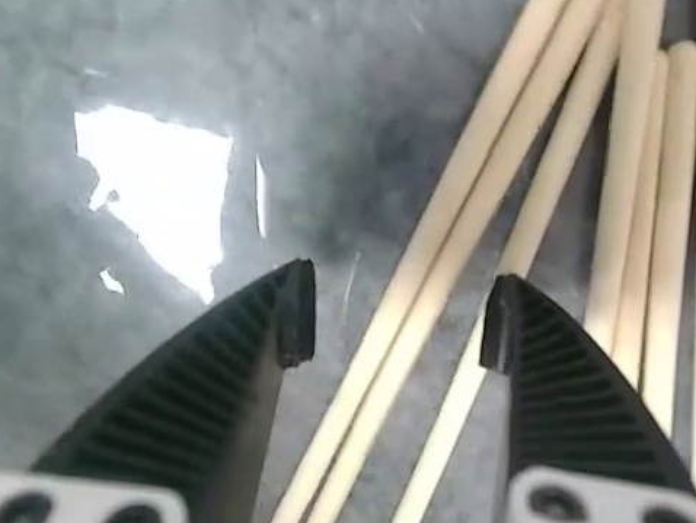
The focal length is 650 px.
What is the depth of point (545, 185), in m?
0.116
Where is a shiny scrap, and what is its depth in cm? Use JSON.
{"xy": [157, 185], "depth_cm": 12.0}
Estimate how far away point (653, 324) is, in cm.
12.2
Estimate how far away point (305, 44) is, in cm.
11.0
